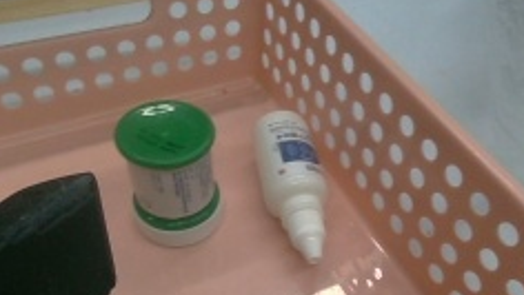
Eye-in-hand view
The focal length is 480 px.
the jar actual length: 0.06 metres
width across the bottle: 0.03 metres
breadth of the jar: 0.03 metres
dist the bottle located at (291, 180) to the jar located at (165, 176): 0.06 metres
